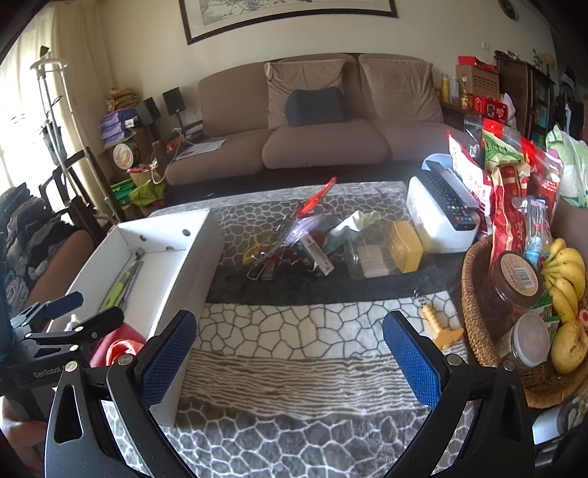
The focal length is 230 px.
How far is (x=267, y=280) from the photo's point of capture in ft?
1.337

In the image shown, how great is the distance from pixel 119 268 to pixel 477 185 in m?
0.832

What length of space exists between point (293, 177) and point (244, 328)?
89.2 cm

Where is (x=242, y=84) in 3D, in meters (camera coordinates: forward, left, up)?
(1.282, 0.352, 1.071)

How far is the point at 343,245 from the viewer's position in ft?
1.467

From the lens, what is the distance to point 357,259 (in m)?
0.412

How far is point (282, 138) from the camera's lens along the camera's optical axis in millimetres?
1107

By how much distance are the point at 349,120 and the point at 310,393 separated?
1394 mm

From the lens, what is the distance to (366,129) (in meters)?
1.085

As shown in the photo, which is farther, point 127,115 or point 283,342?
point 127,115

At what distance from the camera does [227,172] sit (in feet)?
3.621

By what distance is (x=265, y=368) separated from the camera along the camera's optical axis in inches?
10.98

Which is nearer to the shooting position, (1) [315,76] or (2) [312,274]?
(2) [312,274]

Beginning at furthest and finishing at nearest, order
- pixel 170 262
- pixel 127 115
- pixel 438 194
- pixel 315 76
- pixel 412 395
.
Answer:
pixel 127 115 → pixel 315 76 → pixel 170 262 → pixel 438 194 → pixel 412 395

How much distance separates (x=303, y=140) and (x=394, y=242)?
0.846 m

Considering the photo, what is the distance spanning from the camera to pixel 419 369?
0.222 feet

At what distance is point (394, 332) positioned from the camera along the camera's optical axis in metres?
0.095

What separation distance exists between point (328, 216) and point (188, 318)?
31.8cm

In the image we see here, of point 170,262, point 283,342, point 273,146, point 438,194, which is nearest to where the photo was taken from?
point 283,342

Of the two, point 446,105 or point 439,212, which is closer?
point 439,212

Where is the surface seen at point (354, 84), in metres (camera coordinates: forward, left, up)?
(1.253, -0.416, 1.057)

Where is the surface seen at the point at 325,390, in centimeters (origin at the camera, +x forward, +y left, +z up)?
(24.5, -4.2, -19.5)

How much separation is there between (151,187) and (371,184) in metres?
1.346
